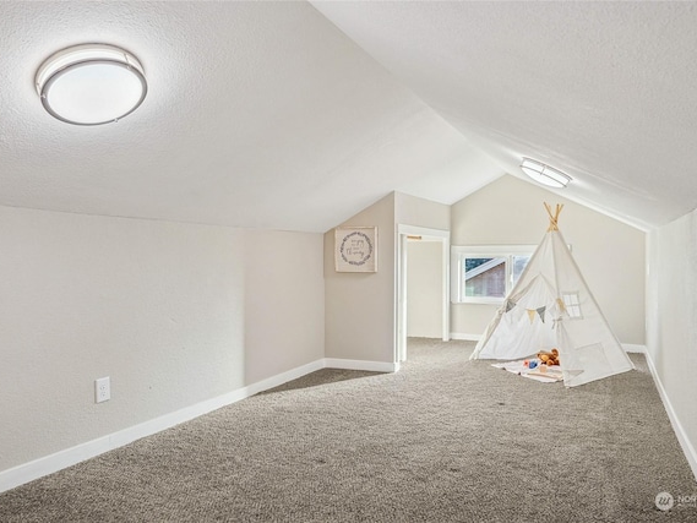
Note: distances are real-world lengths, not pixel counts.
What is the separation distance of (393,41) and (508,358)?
15.8 ft

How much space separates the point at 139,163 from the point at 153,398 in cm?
161

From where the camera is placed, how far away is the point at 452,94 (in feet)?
8.59

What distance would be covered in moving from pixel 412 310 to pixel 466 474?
4.82m

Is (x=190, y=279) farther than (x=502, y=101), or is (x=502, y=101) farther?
(x=190, y=279)

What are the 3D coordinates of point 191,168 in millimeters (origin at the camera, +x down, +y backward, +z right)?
(-539, -3177, -907)

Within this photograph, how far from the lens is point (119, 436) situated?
3350mm

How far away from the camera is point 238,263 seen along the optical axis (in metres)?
4.44

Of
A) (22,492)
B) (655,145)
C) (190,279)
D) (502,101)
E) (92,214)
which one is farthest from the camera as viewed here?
(190,279)

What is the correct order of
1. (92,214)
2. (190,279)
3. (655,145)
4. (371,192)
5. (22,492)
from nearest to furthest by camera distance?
(655,145)
(22,492)
(92,214)
(190,279)
(371,192)

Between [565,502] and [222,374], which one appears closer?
[565,502]

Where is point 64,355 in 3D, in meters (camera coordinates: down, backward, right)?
(0.52, -3.01, -1.56)

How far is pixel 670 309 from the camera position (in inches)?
149

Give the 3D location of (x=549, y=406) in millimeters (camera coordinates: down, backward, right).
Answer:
(1110, -4188, 1543)

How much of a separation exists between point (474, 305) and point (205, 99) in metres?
5.48

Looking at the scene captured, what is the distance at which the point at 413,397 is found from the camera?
14.7 feet

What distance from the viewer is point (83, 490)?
2720 millimetres

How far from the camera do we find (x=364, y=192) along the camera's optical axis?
510cm

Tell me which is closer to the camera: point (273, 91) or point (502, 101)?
point (502, 101)

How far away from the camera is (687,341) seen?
3.02m

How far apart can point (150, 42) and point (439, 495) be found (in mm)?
2348

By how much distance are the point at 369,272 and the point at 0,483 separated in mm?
3544

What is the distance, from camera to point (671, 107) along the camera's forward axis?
1.26 m
